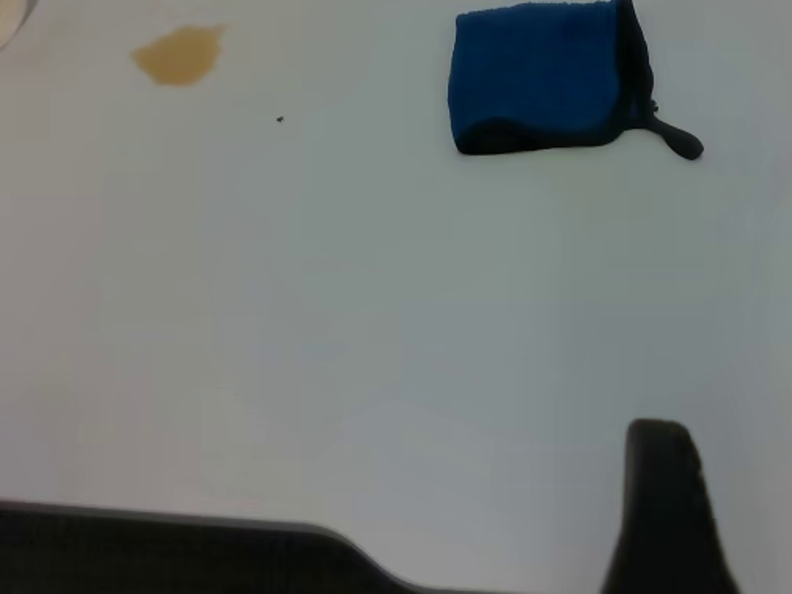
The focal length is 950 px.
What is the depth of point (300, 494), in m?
0.48
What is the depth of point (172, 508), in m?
0.48
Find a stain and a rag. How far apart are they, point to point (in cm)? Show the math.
Stain: at (181, 52), depth ≈ 63.5 cm
Rag: at (542, 77), depth ≈ 59.2 cm
Gap across the image ≈ 23.8 cm
Depth gap = 63.5 − 59.2 = 4.3 cm
Straight-line distance = √(gap across the image² + depth gap²) = √(23.8² + 4.3²) = 24.2 cm
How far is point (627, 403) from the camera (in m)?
0.49
